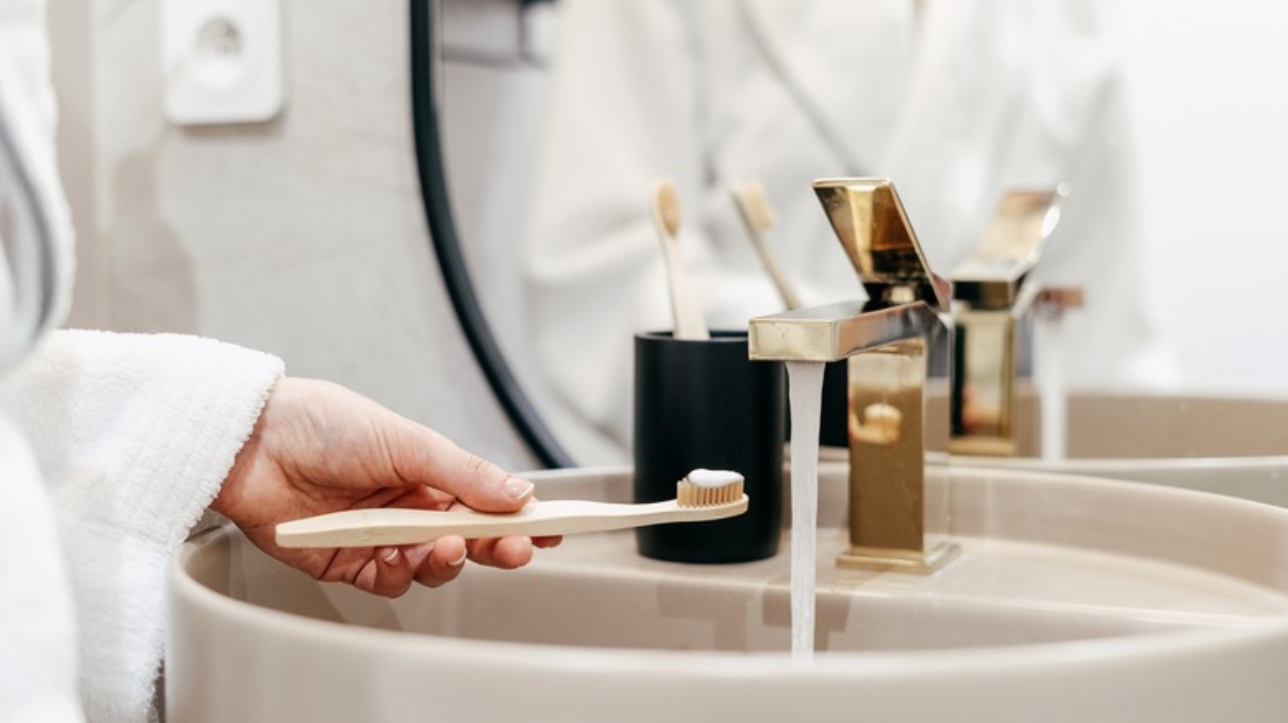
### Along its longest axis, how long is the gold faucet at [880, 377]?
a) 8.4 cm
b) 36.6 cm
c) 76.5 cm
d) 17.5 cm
d

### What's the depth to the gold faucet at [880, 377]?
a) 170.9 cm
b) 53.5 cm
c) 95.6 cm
c

